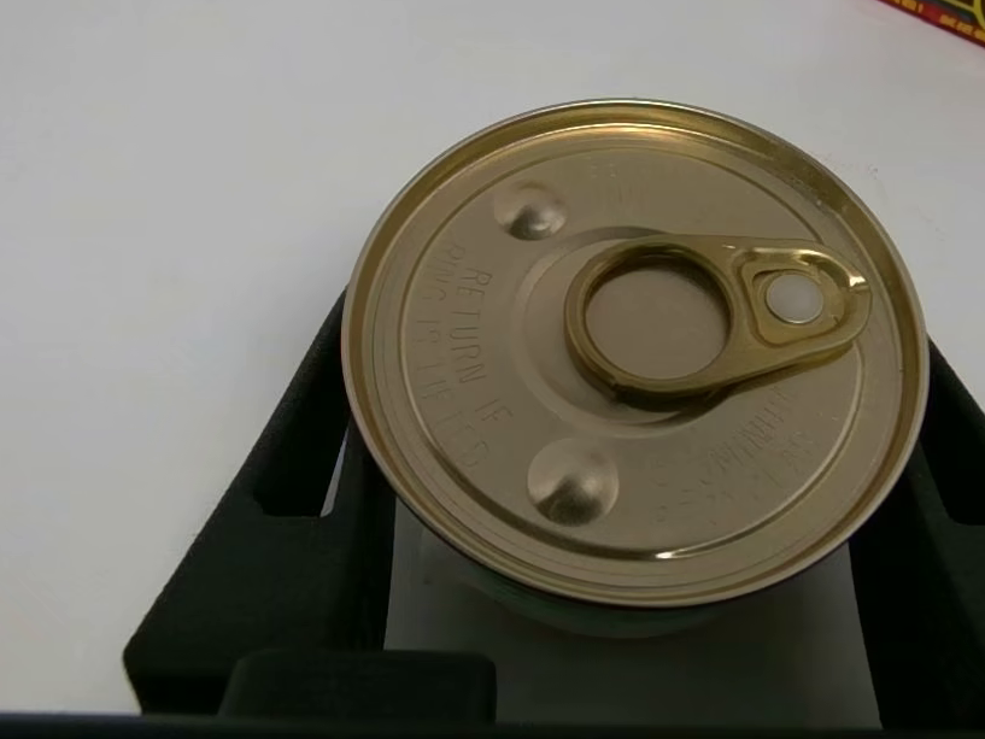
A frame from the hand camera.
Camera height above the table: 11.7 centimeters
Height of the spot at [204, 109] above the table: 0.0 centimeters
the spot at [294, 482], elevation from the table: 3.2 centimeters
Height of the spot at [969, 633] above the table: 4.0 centimeters
